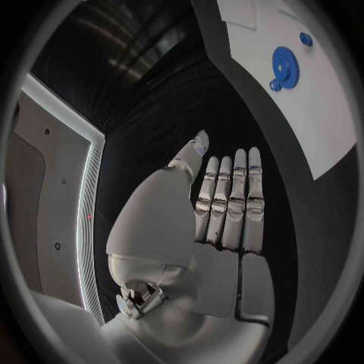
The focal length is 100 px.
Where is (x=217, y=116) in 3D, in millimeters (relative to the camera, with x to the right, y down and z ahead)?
(244, -385, 679)

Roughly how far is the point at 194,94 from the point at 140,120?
2.108 feet

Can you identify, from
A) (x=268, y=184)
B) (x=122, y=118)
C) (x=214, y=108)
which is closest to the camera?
(x=268, y=184)

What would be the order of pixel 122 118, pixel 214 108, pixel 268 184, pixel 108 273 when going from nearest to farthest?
pixel 268 184, pixel 214 108, pixel 108 273, pixel 122 118

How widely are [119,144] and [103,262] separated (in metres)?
1.27

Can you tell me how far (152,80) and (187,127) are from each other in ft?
2.45

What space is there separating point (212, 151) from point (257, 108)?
1.316ft

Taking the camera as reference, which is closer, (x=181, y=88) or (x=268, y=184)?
(x=268, y=184)

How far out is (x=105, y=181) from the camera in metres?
1.17

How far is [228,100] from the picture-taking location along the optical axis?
0.66 meters

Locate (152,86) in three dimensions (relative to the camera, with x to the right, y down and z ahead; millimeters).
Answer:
(-371, -922, 1010)

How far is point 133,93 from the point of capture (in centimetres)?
104.2

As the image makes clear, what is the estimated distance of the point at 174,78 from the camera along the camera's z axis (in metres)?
0.97

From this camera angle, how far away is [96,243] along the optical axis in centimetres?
107.8

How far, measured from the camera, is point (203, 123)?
713mm

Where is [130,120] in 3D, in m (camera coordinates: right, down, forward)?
(-0.685, -0.634, 1.152)

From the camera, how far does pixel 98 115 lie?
1.16m

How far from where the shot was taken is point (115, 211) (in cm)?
96.3

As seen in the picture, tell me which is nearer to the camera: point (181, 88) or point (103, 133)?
point (181, 88)

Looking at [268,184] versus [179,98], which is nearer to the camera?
[268,184]

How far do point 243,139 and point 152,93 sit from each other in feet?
3.65

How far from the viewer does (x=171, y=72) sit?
908 millimetres

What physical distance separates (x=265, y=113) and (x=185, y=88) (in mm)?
883
